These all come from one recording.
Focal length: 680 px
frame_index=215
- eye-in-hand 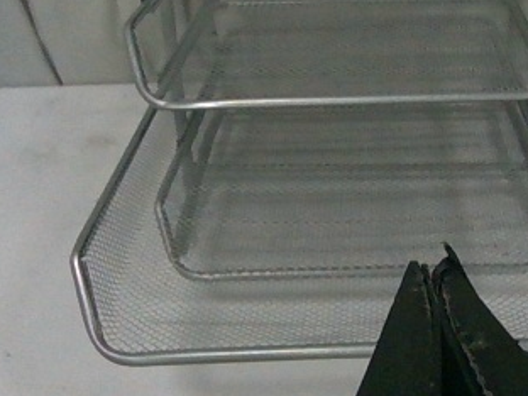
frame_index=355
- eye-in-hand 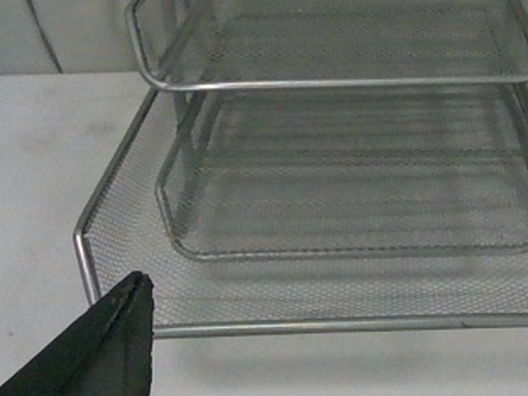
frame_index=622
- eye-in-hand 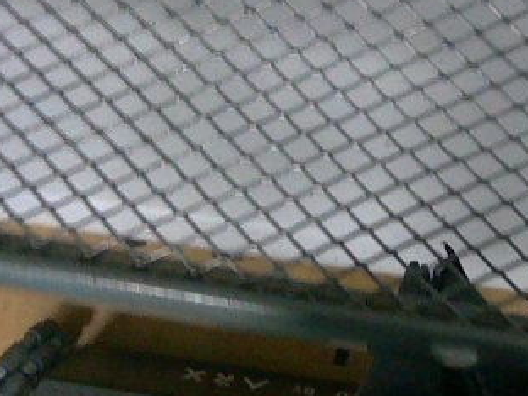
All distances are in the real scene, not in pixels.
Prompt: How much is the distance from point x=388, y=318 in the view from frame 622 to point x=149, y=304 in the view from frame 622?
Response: 2.7 centimeters.

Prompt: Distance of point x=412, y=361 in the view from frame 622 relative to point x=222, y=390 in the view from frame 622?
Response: 78.9 centimeters.

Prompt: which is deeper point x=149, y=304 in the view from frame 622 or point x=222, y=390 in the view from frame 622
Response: Point x=222, y=390 in the view from frame 622.

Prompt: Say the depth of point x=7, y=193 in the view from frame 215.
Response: 61.3 centimeters.

